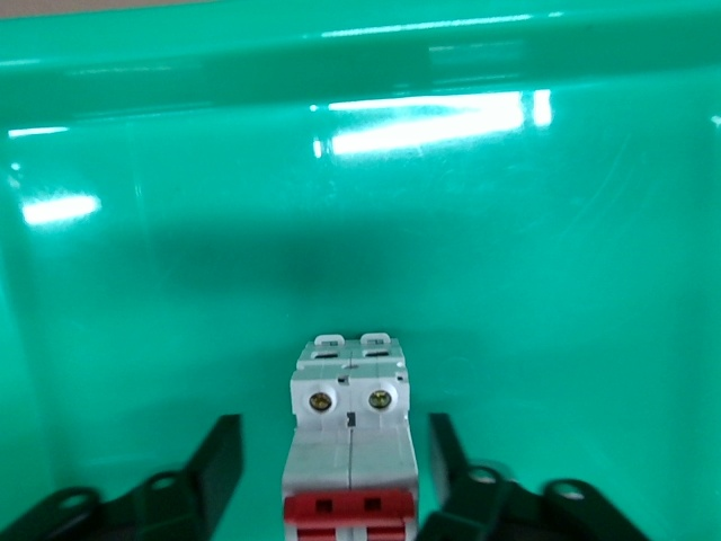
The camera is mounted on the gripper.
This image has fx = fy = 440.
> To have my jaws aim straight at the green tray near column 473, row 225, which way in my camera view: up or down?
Up.
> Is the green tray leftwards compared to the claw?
No.
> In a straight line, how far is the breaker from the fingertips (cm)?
~4.6 centimeters.
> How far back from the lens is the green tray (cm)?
~16.1 centimeters.
